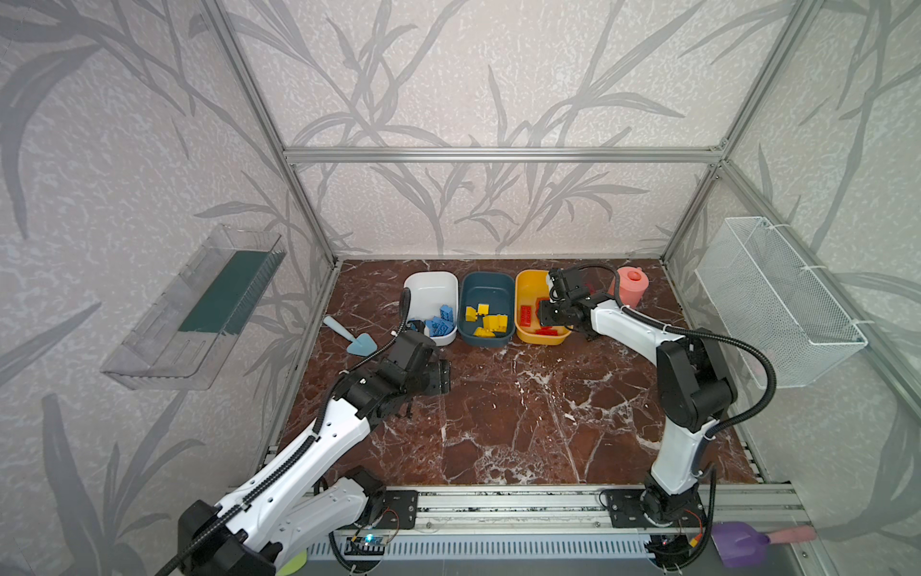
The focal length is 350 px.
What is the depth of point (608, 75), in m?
0.837
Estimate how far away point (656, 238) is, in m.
1.216
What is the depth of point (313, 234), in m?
1.134
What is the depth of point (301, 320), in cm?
109.1
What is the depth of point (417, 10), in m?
0.739
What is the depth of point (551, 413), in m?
0.891
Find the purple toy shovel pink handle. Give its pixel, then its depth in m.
(739, 545), 0.702 m
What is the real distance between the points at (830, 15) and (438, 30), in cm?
78.2
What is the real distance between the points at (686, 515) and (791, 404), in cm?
34.2
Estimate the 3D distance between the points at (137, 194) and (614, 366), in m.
1.073
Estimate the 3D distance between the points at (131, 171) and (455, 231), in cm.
77.9
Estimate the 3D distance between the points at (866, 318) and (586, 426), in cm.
56.1
